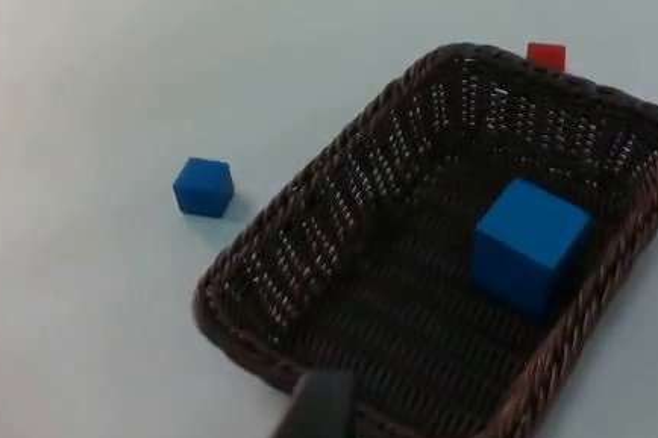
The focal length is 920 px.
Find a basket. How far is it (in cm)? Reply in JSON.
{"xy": [334, 172], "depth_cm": 55.3}
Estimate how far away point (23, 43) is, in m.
0.77
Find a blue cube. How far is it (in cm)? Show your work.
Pixel: (528, 243)
Opposite edges: (499, 297), (551, 194)
Span in the image = √((551 − 499)² + (297 − 194)²) = 115 px
Real span ≈ 6.7 cm
Depth = focal length × real span / span in the image = 920 × 6.7 / 115 = 53.6 cm
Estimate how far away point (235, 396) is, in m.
0.52
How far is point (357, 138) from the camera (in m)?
0.57
